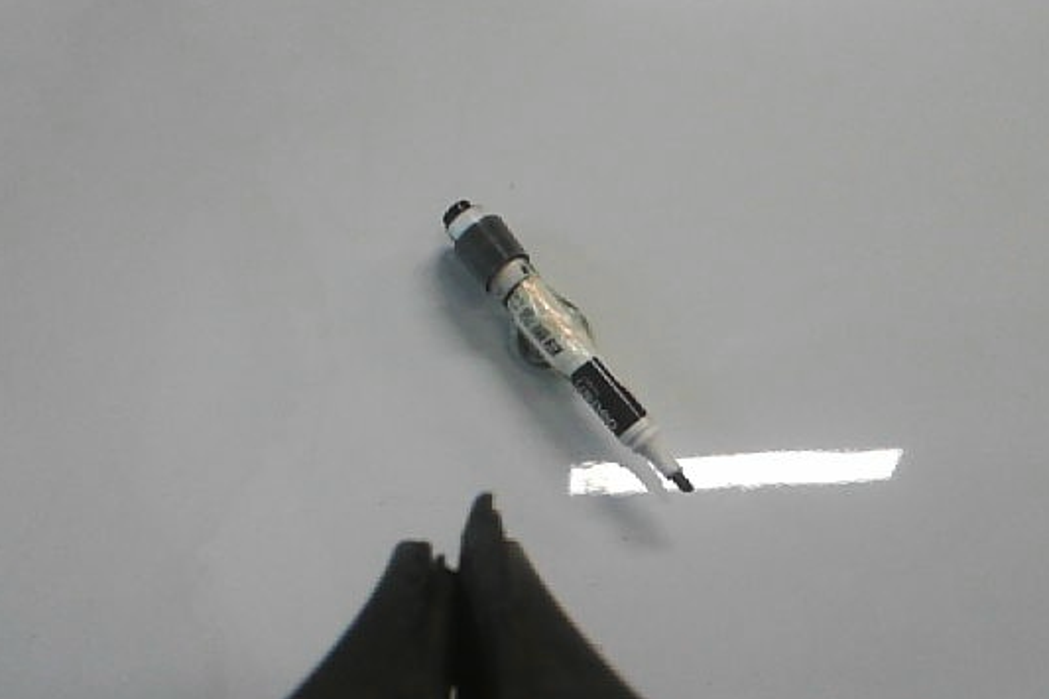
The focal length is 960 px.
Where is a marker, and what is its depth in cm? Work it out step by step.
Position in the image: (489, 251)
Edge pixels: (453, 205), (683, 490)
Size in pixels = √((683 − 453)² + (490 − 205)²) = 366 px
Real size ≈ 13.8 cm
Depth = focal length × real size / size in pixels = 960 × 13.8 / 366 = 36.2 cm
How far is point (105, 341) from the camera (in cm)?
38.9
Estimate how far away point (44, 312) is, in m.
0.393
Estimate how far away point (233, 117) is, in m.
0.406
